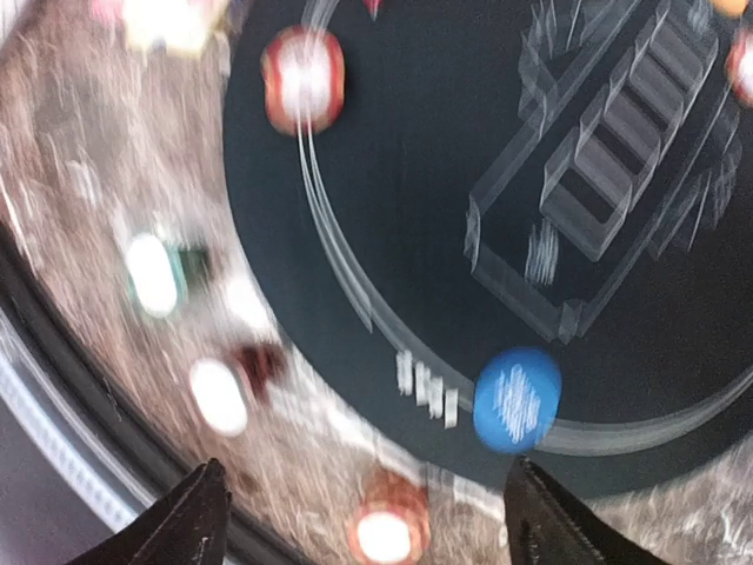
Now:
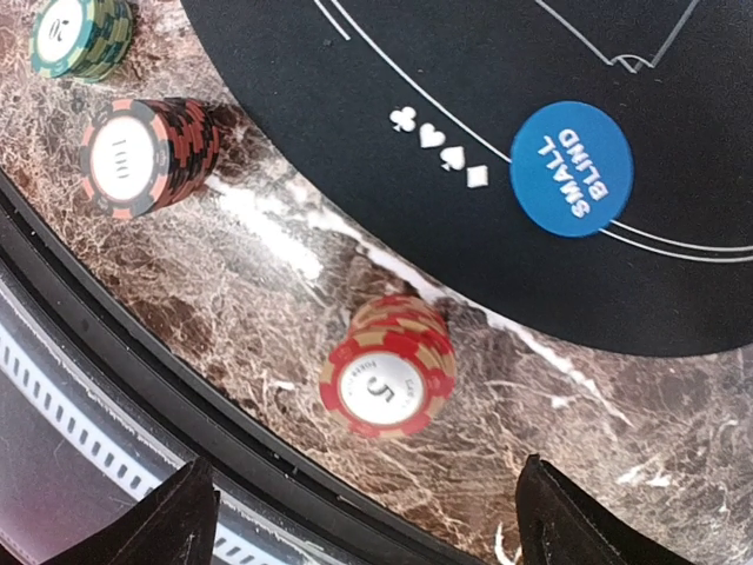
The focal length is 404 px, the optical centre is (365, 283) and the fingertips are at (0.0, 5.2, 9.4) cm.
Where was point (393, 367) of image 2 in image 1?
[391, 523]
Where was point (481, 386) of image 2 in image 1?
[450, 532]
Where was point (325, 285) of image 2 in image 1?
[351, 476]
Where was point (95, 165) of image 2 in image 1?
[194, 390]
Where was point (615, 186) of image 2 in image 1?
[543, 419]
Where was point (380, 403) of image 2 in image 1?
[383, 546]
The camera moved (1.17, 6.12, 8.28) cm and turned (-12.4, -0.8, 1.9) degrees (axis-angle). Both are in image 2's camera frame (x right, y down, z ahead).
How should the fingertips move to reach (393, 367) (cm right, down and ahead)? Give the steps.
Same point in image 1: (391, 523)
Lens distortion: too large to triangulate
Depth ≈ 11.9 cm
Right of the camera = (x − centre x) × depth / focal length = (393 − 365) × 11.9 / 404 = 0.8 cm
Down from the camera = (y − centre y) × depth / focal length = (367 − 283) × 11.9 / 404 = 2.5 cm
Offset = (right, down, depth) − fingertips = (0.8, 2.5, 11.9) − (0.0, 5.2, 9.4) = (0.8, -2.7, 2.5) cm
Between the fingers? no
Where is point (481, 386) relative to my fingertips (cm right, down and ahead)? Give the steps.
Same point in image 1: (450, 532)
Lens distortion: too large to triangulate
Depth ≈ 16.0 cm
Right of the camera ≈ 4.8 cm
Down from the camera ≈ 4.3 cm
Offset = (right, down, depth) − fingertips = (4.8, 4.3, 16.0) − (0.0, 5.2, 9.4) = (4.8, -0.9, 6.6) cm
Between the fingers? no
